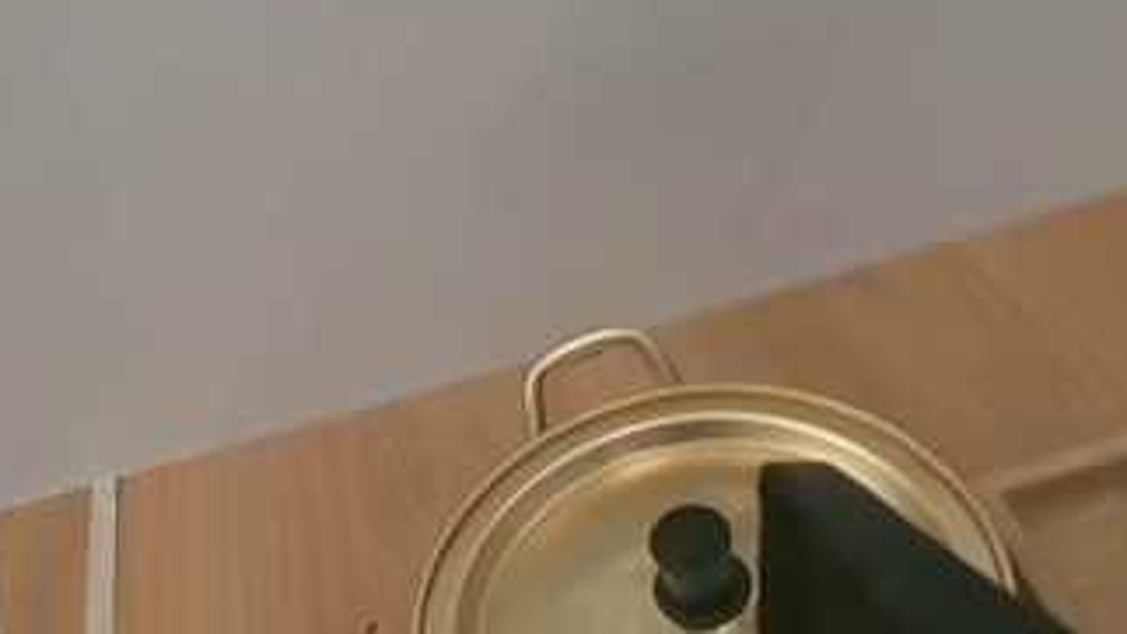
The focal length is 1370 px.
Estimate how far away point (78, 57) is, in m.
0.475
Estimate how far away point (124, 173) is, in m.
0.504
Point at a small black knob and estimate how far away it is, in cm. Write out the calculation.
Pixel: (698, 558)
Endpoints: (696, 504), (707, 633)
Apparent span = √((707 - 696)² + (633 - 504)²) = 129 px
Real span ≈ 3.5 cm
Distance from the camera = focal length · real span / apparent span = 1370 · 3.5 / 129 = 37.2 cm
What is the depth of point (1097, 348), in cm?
52.8
